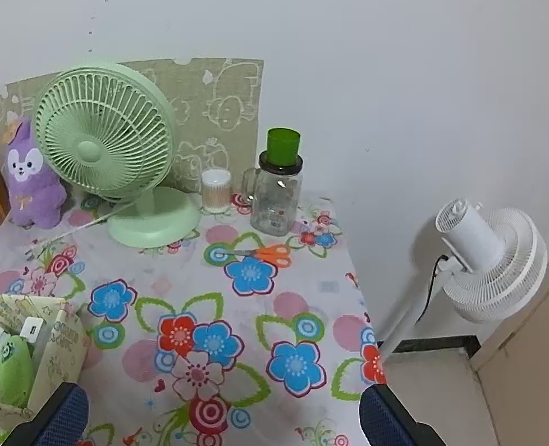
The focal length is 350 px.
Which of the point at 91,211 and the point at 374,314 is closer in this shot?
the point at 91,211

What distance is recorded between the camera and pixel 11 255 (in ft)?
1.708

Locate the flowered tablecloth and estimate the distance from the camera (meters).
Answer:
(225, 410), 0.367 meters

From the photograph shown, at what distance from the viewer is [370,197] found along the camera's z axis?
0.794m

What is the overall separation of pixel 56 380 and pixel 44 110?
0.352 m

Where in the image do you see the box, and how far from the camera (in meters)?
[58, 355], 0.306 meters

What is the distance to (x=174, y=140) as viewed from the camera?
441 millimetres

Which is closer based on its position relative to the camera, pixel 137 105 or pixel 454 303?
pixel 137 105

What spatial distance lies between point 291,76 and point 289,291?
0.386 meters

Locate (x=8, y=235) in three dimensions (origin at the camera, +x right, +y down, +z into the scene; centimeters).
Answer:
(-54.3, 0.0, 56.3)

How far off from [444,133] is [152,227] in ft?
2.138

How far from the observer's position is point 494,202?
0.840m

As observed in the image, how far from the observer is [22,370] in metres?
0.288

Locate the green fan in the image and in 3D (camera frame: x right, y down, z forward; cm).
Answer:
[105, 136], at (-20.8, -11.8, 39.7)

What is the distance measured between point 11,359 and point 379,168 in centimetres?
76.0

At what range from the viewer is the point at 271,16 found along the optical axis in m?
0.530

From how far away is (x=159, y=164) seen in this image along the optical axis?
45.8 centimetres

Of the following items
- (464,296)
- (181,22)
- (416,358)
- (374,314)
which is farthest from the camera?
(416,358)

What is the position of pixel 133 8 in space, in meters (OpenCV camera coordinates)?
(-0.218, -0.385, 0.479)

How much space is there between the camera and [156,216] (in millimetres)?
610
